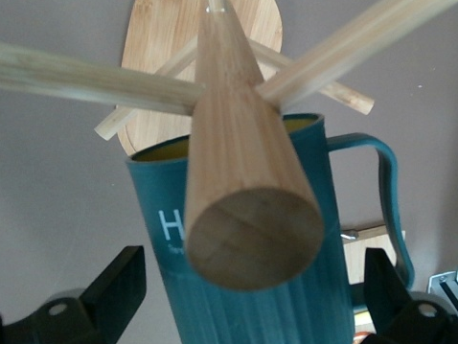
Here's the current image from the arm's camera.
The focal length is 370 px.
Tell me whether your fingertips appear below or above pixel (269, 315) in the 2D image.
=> Above.
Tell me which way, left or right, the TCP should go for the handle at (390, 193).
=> Right.
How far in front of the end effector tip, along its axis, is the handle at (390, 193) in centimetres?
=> 1.7 cm.
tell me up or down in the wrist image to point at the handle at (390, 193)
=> Up.
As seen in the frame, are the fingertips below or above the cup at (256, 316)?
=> Above.
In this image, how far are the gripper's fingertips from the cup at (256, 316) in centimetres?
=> 3.9 cm.
